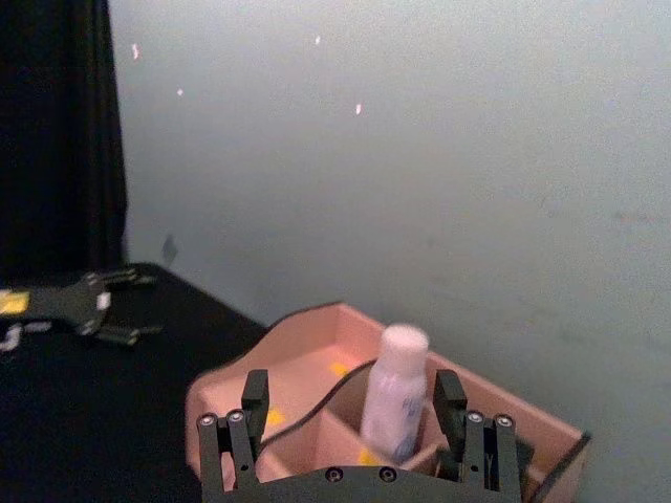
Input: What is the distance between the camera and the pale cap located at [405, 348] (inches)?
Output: 11.5 in
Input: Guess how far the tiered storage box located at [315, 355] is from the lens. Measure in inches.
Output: 18.6 in
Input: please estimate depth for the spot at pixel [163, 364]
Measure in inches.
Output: 22.4 in
